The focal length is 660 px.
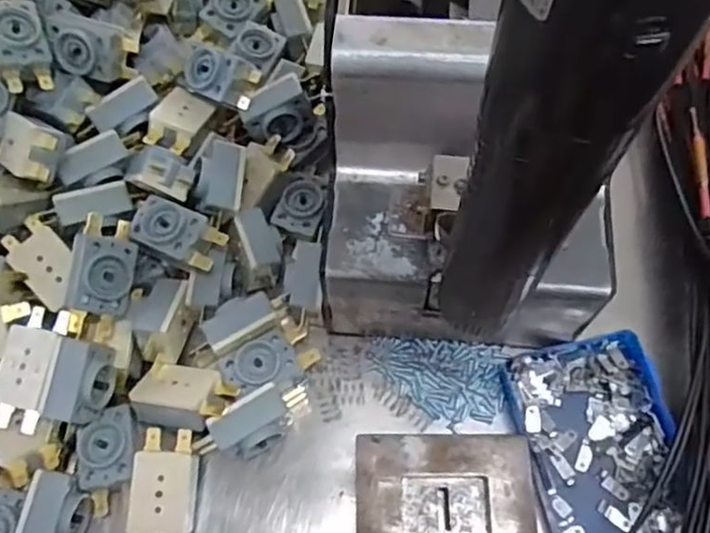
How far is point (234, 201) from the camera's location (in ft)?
1.123

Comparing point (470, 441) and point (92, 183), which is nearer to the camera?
point (470, 441)

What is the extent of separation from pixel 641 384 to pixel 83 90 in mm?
327

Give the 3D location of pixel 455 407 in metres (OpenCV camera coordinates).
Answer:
(0.050, 0.072, 0.332)

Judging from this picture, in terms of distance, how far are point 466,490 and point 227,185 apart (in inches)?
7.47

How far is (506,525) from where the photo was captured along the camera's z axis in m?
0.286

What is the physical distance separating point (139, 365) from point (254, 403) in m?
0.067

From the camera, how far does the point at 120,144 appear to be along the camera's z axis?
14.04 inches

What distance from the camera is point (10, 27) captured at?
0.339 meters

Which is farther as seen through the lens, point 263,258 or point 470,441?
point 263,258

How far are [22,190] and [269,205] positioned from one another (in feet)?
0.416

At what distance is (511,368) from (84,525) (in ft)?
0.723

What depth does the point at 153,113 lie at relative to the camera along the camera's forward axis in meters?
0.355

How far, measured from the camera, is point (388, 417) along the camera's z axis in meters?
0.332

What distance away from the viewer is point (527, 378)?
13.08 inches

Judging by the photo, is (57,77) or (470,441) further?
(57,77)

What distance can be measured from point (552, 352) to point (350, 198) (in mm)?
133

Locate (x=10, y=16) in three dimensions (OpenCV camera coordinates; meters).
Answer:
(-0.176, -0.127, 0.340)

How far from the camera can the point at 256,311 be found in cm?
33.8

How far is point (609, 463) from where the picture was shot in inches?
12.50

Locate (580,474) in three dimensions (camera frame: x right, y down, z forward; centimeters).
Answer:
(10.8, 10.0, 31.6)
